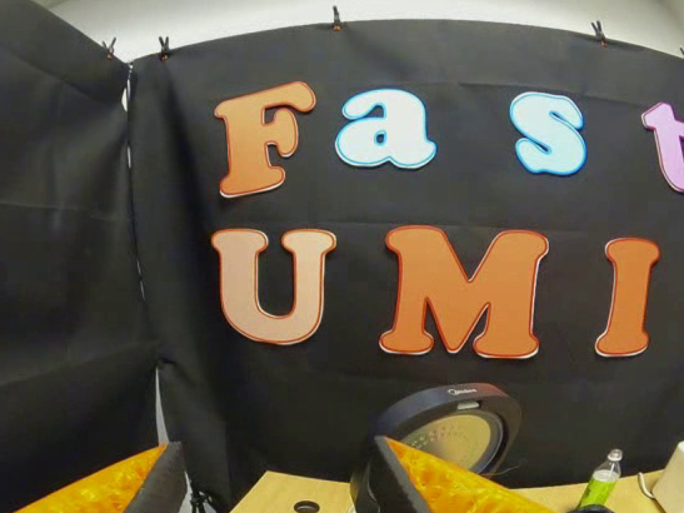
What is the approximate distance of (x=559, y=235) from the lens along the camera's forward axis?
2.730ft

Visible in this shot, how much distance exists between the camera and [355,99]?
952 millimetres

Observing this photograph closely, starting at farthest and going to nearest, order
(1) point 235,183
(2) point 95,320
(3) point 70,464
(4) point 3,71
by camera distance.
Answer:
(1) point 235,183 → (2) point 95,320 → (3) point 70,464 → (4) point 3,71

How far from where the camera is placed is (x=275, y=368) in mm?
970

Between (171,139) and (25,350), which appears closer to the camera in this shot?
(25,350)

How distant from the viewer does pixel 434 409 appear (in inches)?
16.65

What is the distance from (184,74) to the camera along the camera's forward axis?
3.385 ft

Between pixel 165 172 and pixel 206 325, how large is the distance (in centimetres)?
51.5

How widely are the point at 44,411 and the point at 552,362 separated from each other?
1.116m

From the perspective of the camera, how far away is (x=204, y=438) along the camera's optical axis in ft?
3.410

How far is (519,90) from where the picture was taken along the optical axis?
87.2 cm

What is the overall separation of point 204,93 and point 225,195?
1.212 ft

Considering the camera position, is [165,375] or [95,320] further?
[165,375]

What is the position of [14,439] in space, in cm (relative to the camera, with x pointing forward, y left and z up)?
(48.5, 59.8, -39.2)

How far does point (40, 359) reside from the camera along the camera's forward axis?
611 mm

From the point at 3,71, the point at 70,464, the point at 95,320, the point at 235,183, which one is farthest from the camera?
the point at 235,183

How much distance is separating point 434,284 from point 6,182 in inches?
37.10

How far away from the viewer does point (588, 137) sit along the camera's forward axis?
0.830 m

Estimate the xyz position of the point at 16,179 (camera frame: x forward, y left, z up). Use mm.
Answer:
(602, 646, 195)

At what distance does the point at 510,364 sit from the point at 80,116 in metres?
1.260

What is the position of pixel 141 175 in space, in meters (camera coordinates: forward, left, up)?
(1.024, 0.564, 0.274)

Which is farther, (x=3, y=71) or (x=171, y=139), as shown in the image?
(x=171, y=139)

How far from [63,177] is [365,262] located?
0.751 meters
